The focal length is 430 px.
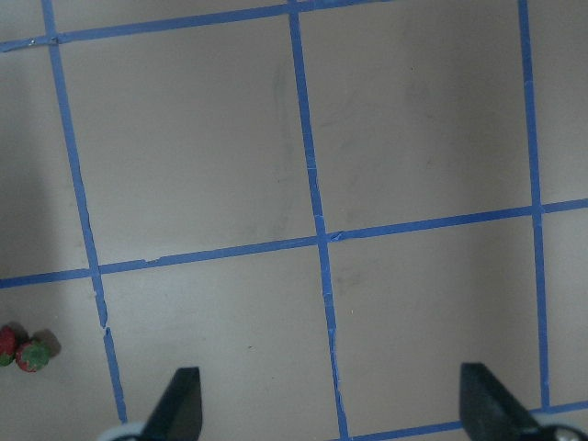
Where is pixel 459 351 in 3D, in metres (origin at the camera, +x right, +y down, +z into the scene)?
(0.186, 0.147, 0.482)

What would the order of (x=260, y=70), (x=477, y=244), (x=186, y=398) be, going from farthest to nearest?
(x=477, y=244) > (x=260, y=70) > (x=186, y=398)

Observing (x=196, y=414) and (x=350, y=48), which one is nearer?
(x=196, y=414)

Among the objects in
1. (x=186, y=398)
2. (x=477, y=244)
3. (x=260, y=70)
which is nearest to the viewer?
(x=186, y=398)

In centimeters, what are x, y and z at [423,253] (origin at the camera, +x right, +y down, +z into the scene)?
(13.9, 3.4, 46.6)

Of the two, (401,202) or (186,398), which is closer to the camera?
(186,398)

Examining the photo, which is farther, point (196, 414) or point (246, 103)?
point (246, 103)

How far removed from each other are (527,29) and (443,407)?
1.381ft

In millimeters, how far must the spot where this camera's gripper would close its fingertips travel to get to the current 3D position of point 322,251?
302

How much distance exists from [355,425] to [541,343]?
23.3cm

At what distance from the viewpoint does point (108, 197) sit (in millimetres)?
444

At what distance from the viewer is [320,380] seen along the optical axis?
48.1 cm

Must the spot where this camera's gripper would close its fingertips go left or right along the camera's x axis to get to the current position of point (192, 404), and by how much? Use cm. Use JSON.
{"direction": "left", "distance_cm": 4.5}

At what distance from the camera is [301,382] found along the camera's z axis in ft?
1.58

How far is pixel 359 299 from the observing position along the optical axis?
0.47 meters

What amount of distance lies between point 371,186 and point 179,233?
21.0 centimetres

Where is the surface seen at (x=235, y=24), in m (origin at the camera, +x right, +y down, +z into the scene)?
(-0.060, -0.198, 0.427)

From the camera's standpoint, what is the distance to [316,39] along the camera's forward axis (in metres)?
0.43

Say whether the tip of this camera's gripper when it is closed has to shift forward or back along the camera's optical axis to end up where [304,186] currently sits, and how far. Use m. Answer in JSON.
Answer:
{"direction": "forward", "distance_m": 0.291}

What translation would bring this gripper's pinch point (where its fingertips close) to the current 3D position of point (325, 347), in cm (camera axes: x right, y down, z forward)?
(2.2, 8.3, 31.5)

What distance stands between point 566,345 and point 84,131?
1.895ft

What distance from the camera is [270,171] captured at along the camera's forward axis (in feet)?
1.47

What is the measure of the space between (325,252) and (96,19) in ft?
1.08

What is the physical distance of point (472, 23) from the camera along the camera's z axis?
1.426ft

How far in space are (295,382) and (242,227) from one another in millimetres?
186

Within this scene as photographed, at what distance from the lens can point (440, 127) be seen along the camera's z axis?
448 mm

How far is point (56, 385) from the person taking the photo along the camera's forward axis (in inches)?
18.44
